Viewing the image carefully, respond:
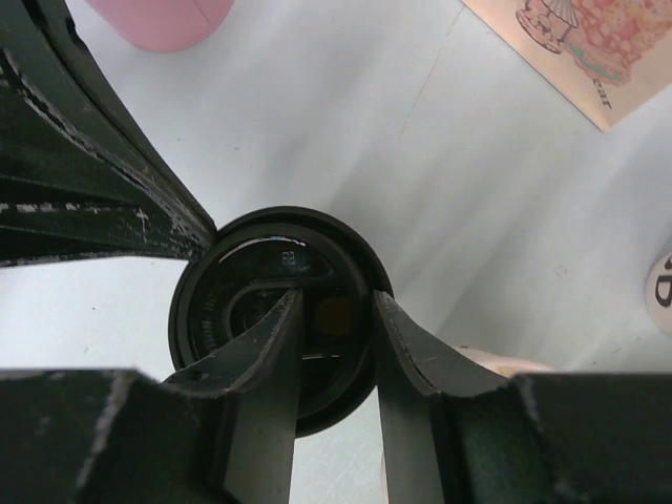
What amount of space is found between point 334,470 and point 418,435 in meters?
0.22

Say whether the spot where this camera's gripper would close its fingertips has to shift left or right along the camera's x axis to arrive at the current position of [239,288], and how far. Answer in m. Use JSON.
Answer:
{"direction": "left", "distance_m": 0.036}

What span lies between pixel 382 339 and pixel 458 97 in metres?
0.20

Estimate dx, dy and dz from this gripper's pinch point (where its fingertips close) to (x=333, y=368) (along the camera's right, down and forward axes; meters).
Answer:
(-0.001, 0.024, 0.000)

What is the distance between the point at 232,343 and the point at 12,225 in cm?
8.5

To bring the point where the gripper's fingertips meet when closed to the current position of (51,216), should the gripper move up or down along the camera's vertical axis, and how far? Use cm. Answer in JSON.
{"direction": "up", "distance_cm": 2.9}

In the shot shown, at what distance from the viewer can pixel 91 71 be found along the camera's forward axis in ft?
0.39

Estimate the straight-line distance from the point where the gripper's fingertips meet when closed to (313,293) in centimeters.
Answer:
0.9

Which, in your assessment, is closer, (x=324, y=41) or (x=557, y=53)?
(x=557, y=53)

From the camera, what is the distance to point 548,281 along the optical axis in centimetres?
25.0

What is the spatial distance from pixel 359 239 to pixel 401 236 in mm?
109

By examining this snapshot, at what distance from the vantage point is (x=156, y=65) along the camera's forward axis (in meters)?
0.30

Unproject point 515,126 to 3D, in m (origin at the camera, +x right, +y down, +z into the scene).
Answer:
(0.111, -0.082, 0.260)

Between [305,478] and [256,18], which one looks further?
[256,18]

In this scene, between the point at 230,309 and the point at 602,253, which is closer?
the point at 230,309

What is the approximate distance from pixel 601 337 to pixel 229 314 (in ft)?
0.72

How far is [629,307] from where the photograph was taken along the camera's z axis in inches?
9.57

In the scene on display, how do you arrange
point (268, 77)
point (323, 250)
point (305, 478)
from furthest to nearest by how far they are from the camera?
point (268, 77) → point (305, 478) → point (323, 250)

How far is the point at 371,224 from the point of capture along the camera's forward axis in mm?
267

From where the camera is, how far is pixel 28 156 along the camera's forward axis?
0.11m

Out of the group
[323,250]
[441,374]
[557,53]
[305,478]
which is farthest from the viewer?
[305,478]

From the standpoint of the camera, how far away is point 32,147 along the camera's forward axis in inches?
4.34

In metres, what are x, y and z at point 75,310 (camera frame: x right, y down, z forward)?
(-0.191, 0.040, 0.292)

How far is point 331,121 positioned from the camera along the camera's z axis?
27.6 centimetres

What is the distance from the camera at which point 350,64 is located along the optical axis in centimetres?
27.7

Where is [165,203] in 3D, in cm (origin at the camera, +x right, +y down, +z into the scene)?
(-5.8, -1.7, 13.5)

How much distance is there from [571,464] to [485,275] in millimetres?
237
